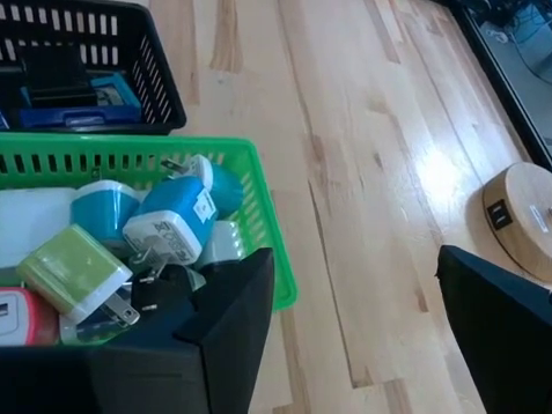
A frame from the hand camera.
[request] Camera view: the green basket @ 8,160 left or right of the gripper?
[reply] left
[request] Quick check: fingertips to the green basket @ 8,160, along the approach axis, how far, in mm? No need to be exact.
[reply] 88 millimetres
